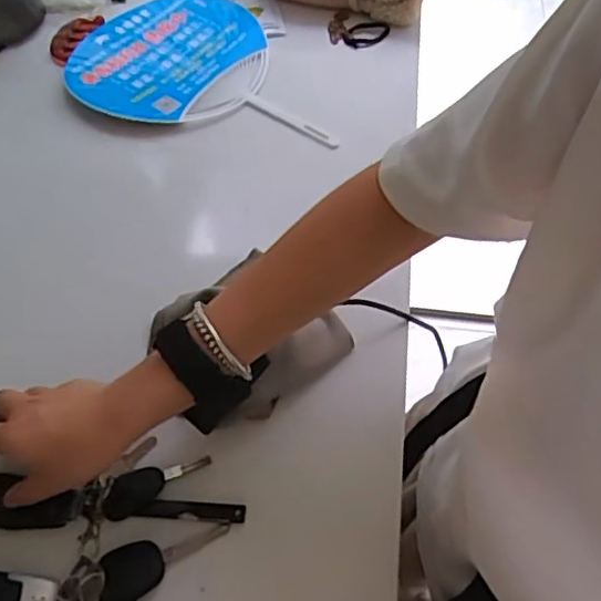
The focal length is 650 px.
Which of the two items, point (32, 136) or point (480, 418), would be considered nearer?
point (480, 418)

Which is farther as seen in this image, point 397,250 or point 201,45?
point 201,45

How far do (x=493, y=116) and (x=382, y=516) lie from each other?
0.30 metres

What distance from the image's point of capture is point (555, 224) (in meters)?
0.33

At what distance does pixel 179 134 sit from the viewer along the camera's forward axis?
663 mm

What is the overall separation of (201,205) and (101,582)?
14.16 inches

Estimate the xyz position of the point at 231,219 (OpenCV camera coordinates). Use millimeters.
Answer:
(-70, -87, 681)

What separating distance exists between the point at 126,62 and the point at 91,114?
86mm

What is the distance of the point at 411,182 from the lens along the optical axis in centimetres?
36.6

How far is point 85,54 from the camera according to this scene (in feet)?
2.31

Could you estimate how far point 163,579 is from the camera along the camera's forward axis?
46.2cm

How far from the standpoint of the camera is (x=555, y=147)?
303 mm

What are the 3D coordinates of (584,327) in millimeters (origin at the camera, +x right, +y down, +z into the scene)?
(136, 12, 307)

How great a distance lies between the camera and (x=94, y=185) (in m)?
0.68

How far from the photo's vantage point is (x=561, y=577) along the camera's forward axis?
0.32m

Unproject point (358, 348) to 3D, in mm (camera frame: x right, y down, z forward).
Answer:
(49, 38, 547)

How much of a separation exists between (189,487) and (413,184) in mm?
277

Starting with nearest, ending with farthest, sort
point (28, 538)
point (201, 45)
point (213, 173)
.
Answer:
1. point (28, 538)
2. point (213, 173)
3. point (201, 45)

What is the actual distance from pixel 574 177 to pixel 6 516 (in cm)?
43.2

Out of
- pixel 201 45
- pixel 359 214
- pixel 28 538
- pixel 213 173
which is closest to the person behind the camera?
pixel 359 214

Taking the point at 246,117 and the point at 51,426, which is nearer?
the point at 51,426

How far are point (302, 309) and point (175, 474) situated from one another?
170 mm

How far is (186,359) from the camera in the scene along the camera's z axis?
431 millimetres
